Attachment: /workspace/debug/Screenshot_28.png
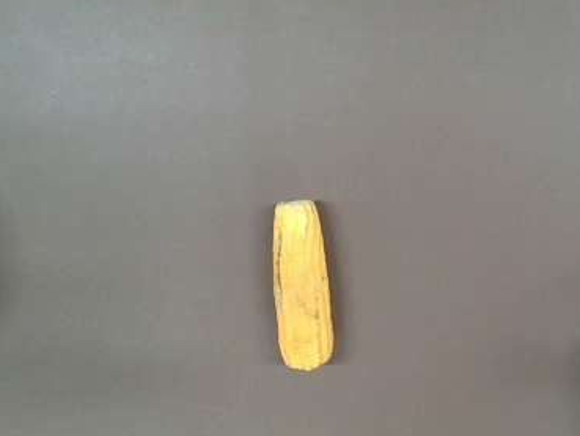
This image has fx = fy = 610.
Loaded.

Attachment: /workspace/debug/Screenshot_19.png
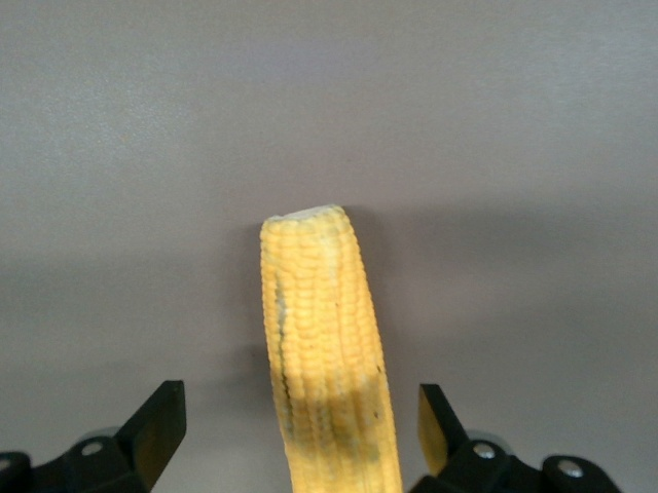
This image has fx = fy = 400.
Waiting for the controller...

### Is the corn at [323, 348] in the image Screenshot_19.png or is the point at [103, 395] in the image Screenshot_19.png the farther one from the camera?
point at [103, 395] in the image Screenshot_19.png

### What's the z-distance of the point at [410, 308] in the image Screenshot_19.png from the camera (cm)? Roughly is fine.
19

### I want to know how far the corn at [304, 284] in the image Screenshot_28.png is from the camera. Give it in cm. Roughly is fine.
54

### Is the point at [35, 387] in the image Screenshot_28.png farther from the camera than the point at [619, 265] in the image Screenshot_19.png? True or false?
True.

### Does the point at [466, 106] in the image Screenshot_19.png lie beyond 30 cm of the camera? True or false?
False.

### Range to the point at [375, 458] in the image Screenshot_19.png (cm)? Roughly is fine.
16

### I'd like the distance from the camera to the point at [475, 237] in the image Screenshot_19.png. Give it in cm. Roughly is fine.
19

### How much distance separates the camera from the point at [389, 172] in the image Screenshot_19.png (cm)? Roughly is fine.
18

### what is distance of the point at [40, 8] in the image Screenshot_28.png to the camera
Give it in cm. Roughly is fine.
60

